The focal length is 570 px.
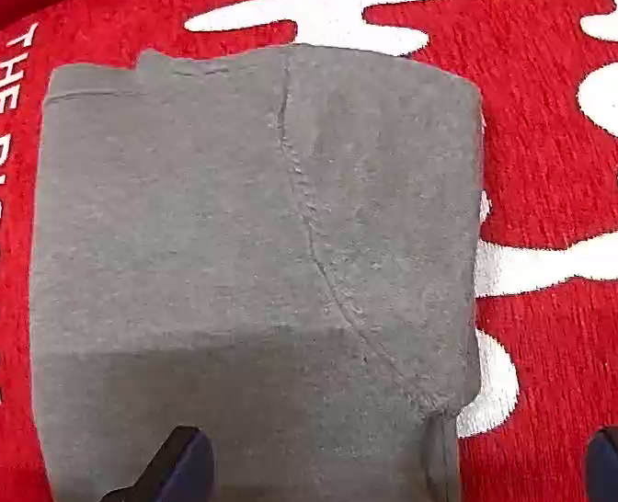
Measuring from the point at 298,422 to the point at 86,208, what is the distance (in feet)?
0.506

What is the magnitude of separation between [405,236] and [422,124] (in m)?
0.057

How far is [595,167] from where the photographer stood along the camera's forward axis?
272 millimetres

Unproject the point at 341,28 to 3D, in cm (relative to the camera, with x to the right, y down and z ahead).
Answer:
(1.7, -13.7, 33.2)

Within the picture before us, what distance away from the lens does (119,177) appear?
286 millimetres

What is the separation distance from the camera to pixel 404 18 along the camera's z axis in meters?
0.325

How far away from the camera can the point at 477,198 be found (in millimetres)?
244

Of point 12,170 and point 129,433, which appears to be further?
point 12,170

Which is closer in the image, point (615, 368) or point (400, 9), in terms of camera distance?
point (615, 368)

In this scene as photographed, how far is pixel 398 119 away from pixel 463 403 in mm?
133

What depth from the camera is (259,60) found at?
294 millimetres

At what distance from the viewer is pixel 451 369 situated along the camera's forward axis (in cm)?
22.7

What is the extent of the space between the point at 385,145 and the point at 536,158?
0.087 meters

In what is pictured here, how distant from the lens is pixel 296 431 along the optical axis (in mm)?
236

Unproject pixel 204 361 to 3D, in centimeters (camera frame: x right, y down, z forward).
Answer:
(-4.7, 4.9, 24.8)

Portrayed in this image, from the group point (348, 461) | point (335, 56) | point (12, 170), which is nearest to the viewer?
point (348, 461)

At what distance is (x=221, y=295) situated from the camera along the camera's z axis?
0.253m

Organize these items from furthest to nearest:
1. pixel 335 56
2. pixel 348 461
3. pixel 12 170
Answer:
pixel 12 170, pixel 335 56, pixel 348 461

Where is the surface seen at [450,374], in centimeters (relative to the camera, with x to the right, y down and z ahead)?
(5.8, 5.1, 22.7)

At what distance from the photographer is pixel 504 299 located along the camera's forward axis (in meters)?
0.266

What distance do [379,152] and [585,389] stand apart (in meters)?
0.152

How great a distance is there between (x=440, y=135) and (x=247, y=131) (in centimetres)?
9.4

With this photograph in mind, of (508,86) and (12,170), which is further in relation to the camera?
(12,170)
